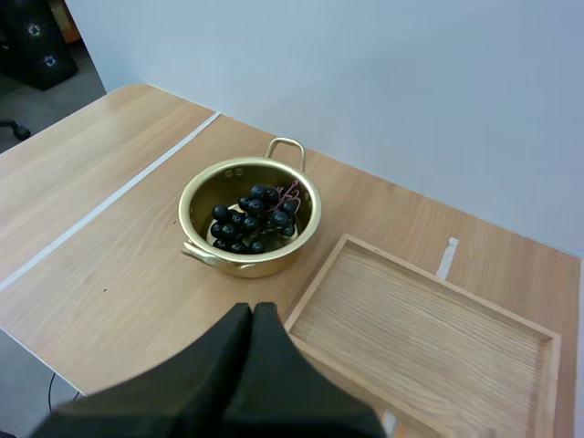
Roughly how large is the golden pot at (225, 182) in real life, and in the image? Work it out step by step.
Physical size ≈ 15.8 cm
Edges: (226, 160), (274, 272)
Size in pixels = sqrt((274 - 226)^2 + (272 - 160)^2) = 122 px
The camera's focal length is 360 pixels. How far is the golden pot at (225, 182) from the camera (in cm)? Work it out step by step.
Distance = focal length * physical size / size in pixels = 360 * 15.8 / 122 = 46.6 cm
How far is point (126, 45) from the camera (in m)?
0.65
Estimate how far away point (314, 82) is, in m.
0.50
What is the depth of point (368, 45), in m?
0.42
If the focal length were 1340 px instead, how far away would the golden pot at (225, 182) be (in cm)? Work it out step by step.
Distance = focal length * physical size / size in pixels = 1340 * 15.8 / 122 = 173.5 cm
